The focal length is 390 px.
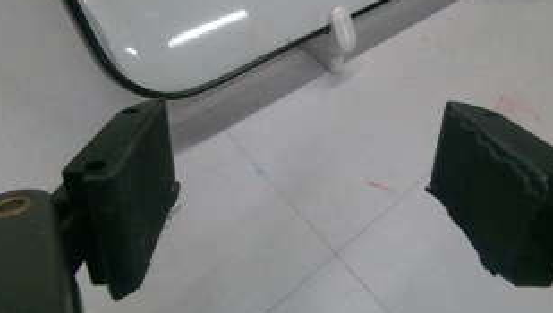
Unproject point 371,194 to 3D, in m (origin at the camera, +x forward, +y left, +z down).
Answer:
(0.182, -0.045, 0.018)

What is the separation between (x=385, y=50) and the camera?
23.9cm

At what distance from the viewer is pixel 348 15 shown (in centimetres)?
20.1

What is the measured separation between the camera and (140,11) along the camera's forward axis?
0.482ft

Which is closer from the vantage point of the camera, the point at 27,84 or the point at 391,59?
the point at 27,84

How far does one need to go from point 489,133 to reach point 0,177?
17.8 cm

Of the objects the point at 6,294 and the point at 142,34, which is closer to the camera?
the point at 6,294

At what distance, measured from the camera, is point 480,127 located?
9.2 centimetres

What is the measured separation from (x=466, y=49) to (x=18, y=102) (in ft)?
0.849

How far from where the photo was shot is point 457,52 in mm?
250

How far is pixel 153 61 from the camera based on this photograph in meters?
0.152

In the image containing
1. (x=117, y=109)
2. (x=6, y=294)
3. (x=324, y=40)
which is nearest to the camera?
(x=6, y=294)

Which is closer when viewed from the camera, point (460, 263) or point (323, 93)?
point (460, 263)

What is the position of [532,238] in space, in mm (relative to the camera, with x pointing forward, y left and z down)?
(77, -52, 17)

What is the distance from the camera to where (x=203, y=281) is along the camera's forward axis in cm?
14.9

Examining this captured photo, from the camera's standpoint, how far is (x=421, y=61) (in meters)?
0.239

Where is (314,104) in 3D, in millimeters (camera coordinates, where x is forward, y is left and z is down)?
(207, -20, -27)

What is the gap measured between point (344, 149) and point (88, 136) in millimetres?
120

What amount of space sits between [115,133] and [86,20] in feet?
0.232

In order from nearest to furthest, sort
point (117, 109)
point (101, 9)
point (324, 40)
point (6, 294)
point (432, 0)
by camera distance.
point (6, 294)
point (101, 9)
point (117, 109)
point (324, 40)
point (432, 0)

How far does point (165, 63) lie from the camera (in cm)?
15.5

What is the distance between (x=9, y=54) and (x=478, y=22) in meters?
0.290

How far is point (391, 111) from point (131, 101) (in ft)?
0.443
